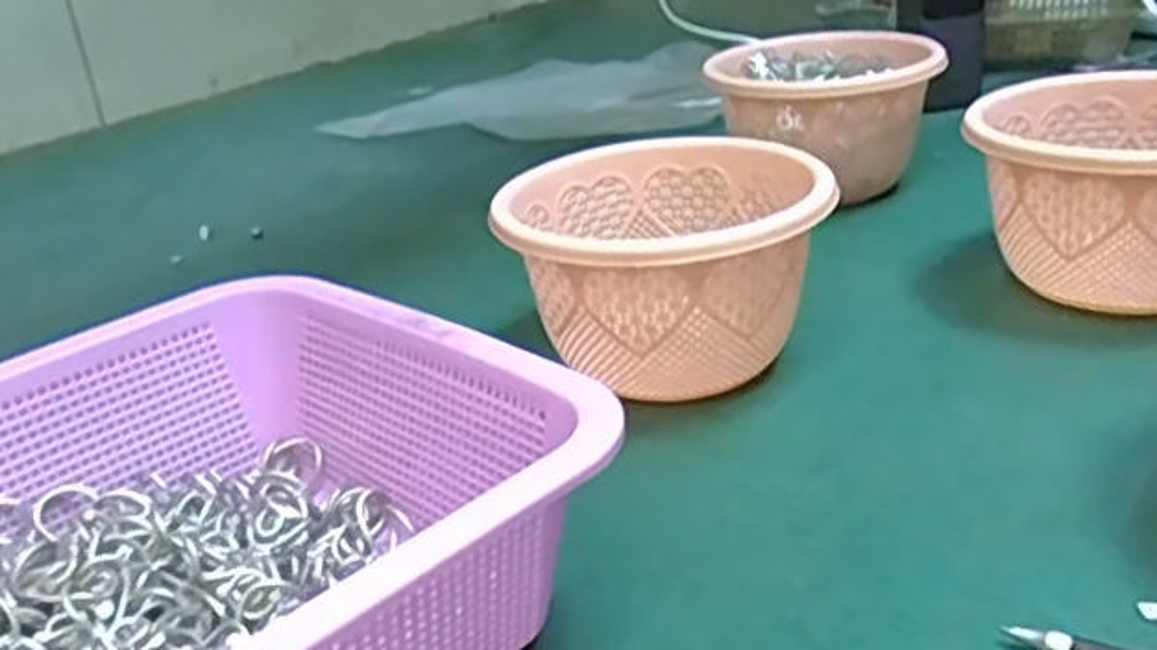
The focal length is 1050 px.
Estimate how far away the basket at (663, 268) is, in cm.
48.1
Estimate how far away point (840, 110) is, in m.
0.640
